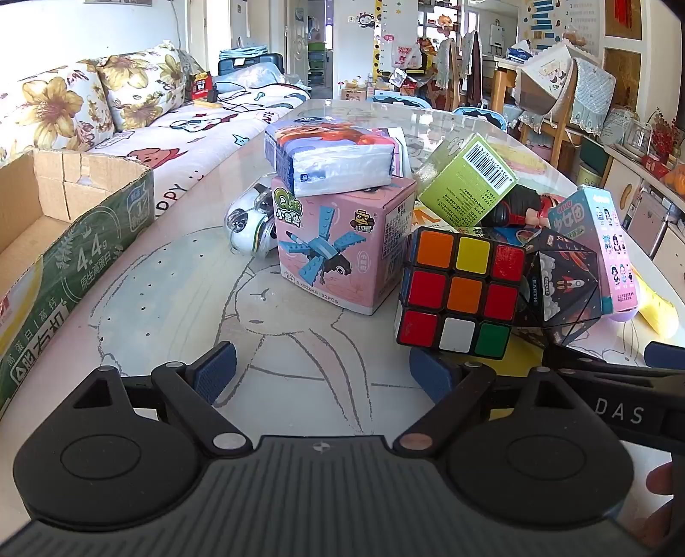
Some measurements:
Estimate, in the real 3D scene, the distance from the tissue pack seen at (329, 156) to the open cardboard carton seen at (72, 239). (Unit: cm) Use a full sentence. In the real scene, the tissue pack seen at (329, 156) and the open cardboard carton seen at (72, 239) are separated by 16.3 cm, point to point.
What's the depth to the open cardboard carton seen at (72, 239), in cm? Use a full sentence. The distance from the camera to the open cardboard carton seen at (72, 239) is 15.1 cm.
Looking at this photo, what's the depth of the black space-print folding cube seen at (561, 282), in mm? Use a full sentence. The distance between the lens and the black space-print folding cube seen at (561, 282) is 117 mm.
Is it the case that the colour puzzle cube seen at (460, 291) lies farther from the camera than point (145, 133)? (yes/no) No.
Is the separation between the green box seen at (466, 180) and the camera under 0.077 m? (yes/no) No.
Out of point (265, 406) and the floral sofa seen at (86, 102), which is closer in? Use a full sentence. Looking at point (265, 406) and the floral sofa seen at (86, 102), what sits nearer the lens is point (265, 406).
